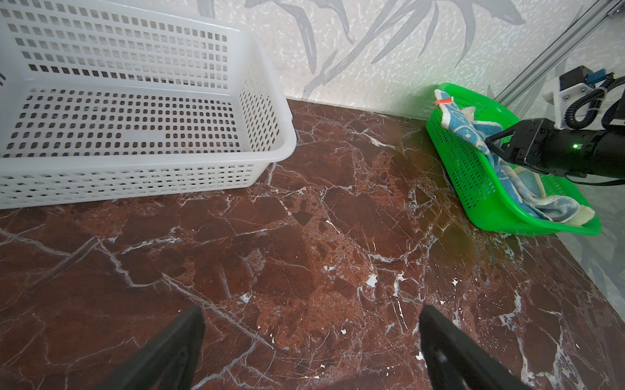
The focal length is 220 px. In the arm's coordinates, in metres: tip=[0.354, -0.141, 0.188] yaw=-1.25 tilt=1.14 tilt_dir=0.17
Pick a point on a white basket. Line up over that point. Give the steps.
White basket: pixel (144, 106)
Where the gripper would land: (254, 351)
Offset right in the picture: about -0.212 m
Offset up in the picture: about 0.290 m
Picture right, in the arm's axes = (cos(yaw), sin(yaw)) = (cos(-1.25), sin(-1.25)) = (0.315, -0.949)
Picture up, in the arm's axes = (-sin(yaw), cos(yaw)) = (0.949, 0.315)
Move = offset right * picture right + offset up * picture up = -0.212 * (0.315, -0.949) + 0.290 * (0.949, 0.315) = (0.208, 0.293) m
Target = tip + move = (0.354, -0.141) + (0.208, 0.293) = (0.562, 0.152) m
Length of the move = sqrt(0.208^2 + 0.293^2) = 0.359 m
Lined up before moving (within 0.02 m)? 0.359 >= 0.02, so no
